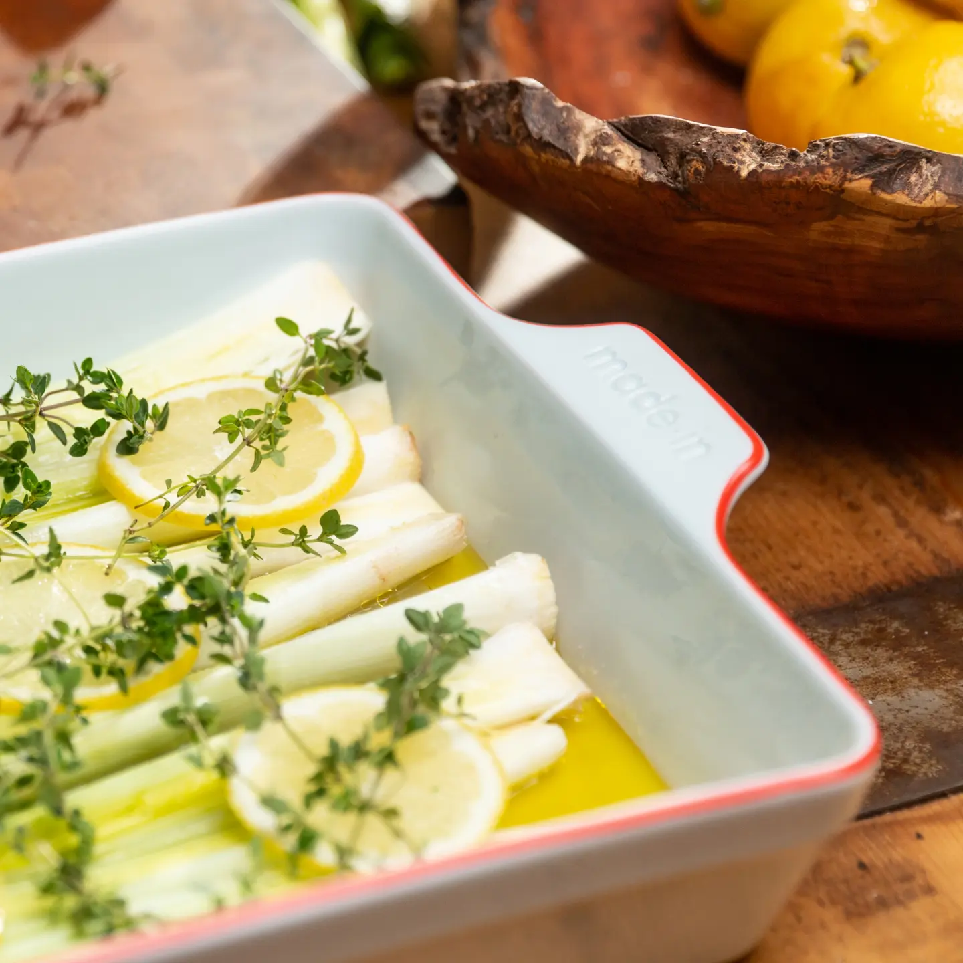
**I'd like the distance from the camera to the dish handle @ (x=648, y=414). In inches, please. Reply in plain English.**
Looks like 16.1 in.

**I'd like the distance from the camera to the thyme sprig @ (x=354, y=757). In inches, please. Reply in plain English.**
Looks like 13.6 in.

**I'd like the distance from the camera to the leek @ (x=322, y=661). In inches, please. Reply in plain English.**
Looks like 15.8 in.

**I'd like the distance from the camera to the lemon slice @ (x=417, y=790). In inches, please. Reply in plain English.**
Looks like 14.0 in.

**I'd like the distance from the camera to point (x=394, y=378). In inches, please. Reply in plain English.**
Looks like 19.0 in.

**I'd like the distance from the camera to point (x=813, y=77). In inches, please. Reply in plain English.**
Looks like 18.9 in.

**Point (x=923, y=400) is how far from the camera? In inches, please. Reply in plain English.**
Depth: 20.4 in.

